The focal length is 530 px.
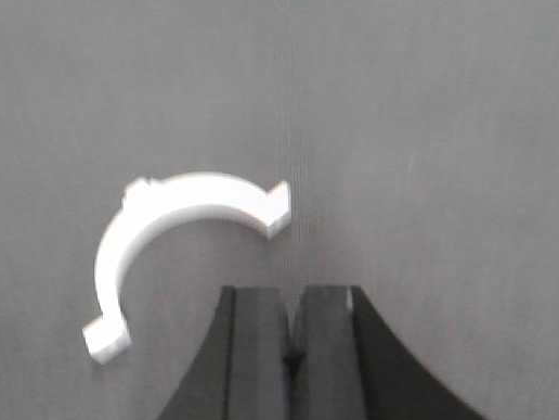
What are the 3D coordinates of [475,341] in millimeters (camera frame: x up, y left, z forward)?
(-81, -121, 337)

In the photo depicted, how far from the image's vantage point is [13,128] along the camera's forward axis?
441 mm

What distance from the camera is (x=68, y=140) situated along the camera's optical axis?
1.419 ft

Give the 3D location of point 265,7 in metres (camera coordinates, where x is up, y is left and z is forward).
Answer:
(0.195, 0.013, 0.507)

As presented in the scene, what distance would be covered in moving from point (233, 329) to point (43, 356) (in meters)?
0.286

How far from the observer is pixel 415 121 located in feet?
1.409

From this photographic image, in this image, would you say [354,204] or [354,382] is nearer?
[354,382]

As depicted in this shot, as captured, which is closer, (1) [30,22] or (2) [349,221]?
(2) [349,221]

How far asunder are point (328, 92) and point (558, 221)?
0.660 ft

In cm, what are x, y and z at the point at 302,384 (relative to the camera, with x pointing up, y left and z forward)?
(-3.0, -0.4, 9.3)

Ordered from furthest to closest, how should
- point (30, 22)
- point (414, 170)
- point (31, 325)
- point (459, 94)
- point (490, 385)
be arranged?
point (30, 22), point (459, 94), point (414, 170), point (31, 325), point (490, 385)

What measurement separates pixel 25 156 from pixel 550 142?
0.411 m

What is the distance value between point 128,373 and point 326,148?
0.213 metres

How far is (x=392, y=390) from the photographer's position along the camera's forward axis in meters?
0.085

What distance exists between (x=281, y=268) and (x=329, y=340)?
0.267 meters

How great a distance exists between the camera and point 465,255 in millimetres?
368

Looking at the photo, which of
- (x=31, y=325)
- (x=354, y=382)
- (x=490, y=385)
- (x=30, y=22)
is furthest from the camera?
(x=30, y=22)

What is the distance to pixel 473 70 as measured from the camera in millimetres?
456

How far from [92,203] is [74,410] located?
144 mm

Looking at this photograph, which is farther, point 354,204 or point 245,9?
point 245,9

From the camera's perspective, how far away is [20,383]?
1.113ft

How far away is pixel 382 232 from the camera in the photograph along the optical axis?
37.9 centimetres

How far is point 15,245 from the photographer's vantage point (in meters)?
0.387
